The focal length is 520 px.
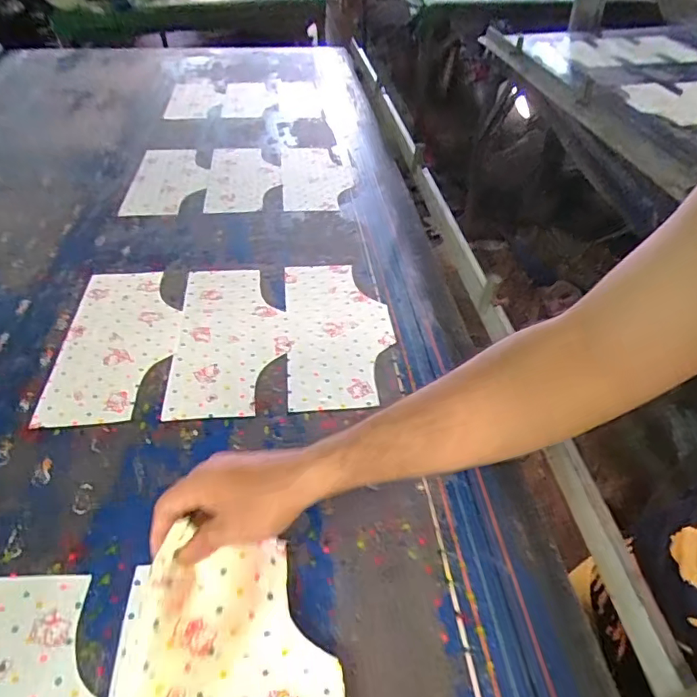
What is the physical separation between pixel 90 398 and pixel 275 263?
1.211 feet

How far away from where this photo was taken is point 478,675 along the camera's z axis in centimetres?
43.3

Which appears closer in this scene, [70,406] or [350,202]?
[70,406]

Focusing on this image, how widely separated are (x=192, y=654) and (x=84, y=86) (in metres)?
1.922

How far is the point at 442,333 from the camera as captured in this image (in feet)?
2.565

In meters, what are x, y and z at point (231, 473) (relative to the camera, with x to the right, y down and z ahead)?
(-0.092, 0.099, 0.410)

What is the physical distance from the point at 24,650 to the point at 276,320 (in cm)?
47.7

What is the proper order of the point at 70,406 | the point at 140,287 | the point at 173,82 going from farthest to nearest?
the point at 173,82, the point at 140,287, the point at 70,406

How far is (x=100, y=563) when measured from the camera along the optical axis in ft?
1.609

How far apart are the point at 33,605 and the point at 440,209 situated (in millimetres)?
1016

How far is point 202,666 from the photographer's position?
391mm

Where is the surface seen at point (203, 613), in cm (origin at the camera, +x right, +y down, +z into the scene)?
(-11.4, 20.9, 40.8)

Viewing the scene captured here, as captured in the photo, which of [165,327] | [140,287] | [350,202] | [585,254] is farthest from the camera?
[585,254]

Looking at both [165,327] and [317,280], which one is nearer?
[165,327]

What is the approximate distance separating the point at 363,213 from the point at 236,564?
77.1cm

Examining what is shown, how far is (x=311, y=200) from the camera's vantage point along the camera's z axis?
1.053 metres

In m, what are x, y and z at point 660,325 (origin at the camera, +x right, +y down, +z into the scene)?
(0.191, -0.014, 0.317)

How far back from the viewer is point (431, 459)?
0.406m

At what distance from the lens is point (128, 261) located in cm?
87.4

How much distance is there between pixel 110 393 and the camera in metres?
0.658

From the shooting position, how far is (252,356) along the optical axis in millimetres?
708

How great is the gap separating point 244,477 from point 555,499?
16.02 inches

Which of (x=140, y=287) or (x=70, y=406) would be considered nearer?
(x=70, y=406)
